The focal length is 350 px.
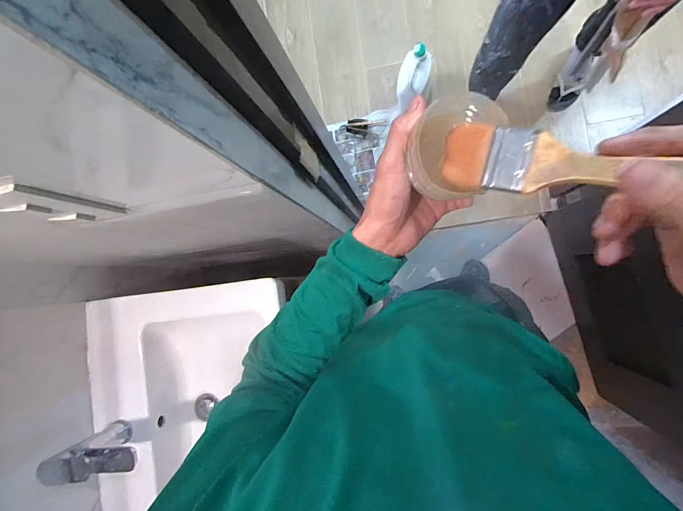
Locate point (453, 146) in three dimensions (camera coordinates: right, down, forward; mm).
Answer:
(90, -87, 283)

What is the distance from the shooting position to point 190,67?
0.264 m

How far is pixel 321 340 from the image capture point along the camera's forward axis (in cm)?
38.8

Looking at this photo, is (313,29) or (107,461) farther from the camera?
(313,29)

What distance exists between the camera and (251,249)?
121.9 centimetres

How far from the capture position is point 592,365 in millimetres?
1340

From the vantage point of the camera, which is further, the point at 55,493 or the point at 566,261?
the point at 566,261

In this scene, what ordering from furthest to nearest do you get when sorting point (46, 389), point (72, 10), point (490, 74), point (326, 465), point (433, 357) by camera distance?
1. point (490, 74)
2. point (46, 389)
3. point (433, 357)
4. point (326, 465)
5. point (72, 10)

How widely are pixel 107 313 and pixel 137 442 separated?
27.2 cm

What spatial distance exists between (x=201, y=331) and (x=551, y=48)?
162.6 centimetres

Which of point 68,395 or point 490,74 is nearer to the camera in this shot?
point 68,395

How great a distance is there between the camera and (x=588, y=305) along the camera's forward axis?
4.200ft

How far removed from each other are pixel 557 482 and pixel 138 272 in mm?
925

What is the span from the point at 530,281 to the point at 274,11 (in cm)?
172.5

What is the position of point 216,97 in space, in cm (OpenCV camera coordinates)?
(-10.3, -13.1, 29.8)

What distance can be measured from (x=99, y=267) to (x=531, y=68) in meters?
1.637

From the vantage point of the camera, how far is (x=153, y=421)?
0.749 meters

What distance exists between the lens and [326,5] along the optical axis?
5.622 ft

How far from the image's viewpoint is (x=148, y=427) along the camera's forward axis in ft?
2.434

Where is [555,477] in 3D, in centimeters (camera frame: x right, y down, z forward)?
(14.3, 14.9, 23.3)

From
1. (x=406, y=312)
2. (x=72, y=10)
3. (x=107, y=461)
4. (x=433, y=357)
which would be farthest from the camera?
(x=107, y=461)

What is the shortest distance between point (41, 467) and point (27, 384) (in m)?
0.157

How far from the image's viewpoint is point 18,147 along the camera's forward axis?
0.569 m
